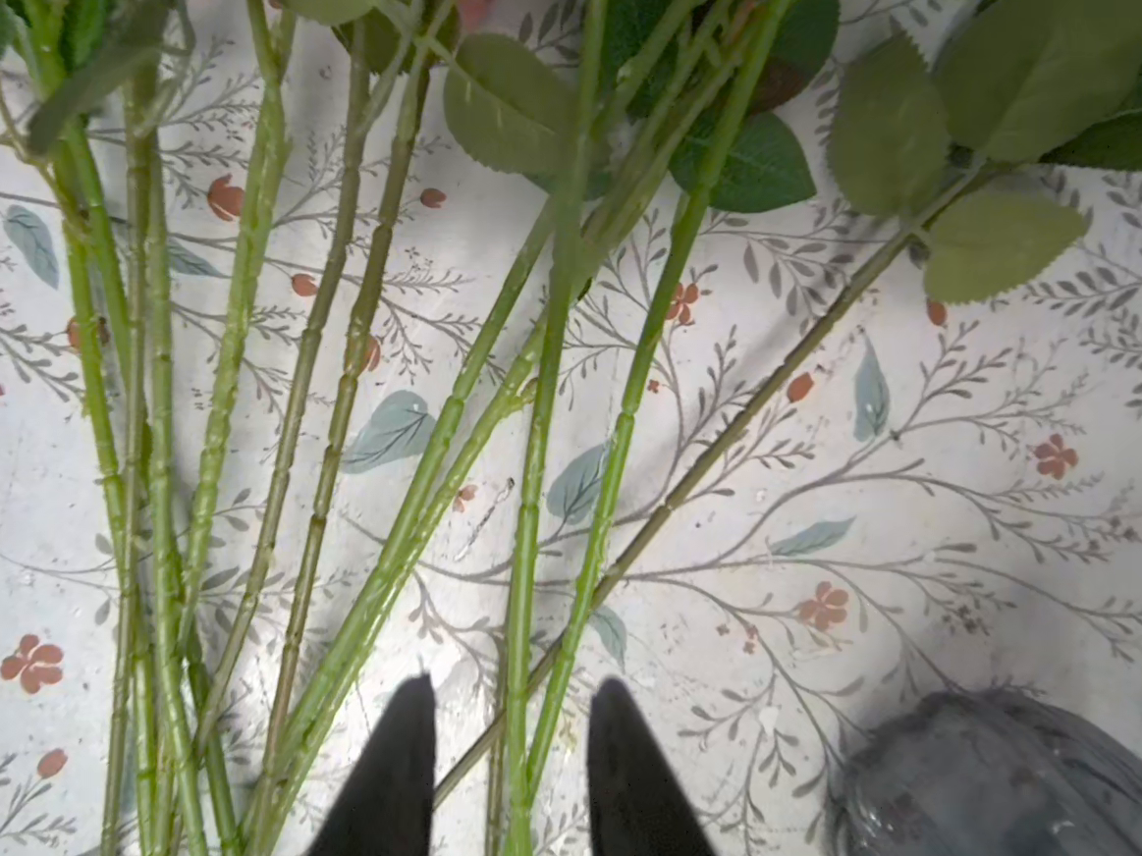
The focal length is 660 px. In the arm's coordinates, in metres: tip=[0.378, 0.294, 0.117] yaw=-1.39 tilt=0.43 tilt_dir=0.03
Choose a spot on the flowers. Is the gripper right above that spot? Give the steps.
Flowers: at (242, 278)
Spot straight below the gripper: (483, 499)
Gap right in the image ~ -0.063 m
Gap up in the image ~ 0.062 m
Image right, in the arm's axes = (cos(yaw), sin(yaw)) = (cos(-1.39), sin(-1.39)) = (0.180, -0.984)
Image up, in the arm's axes = (-sin(yaw), cos(yaw)) = (0.984, 0.180)
Move = gap right * image right + gap up * image up = -0.063 * (0.180, -0.984) + 0.062 * (0.984, 0.180) = (0.050, 0.073) m
New position = tip + move = (0.378, 0.294) + (0.050, 0.073) = (0.428, 0.367) m
Distance to move = sqrt(0.050**2 + 0.073**2) = 0.088 m
Lined up (within 0.02 m)? 0.088 >= 0.02, so no
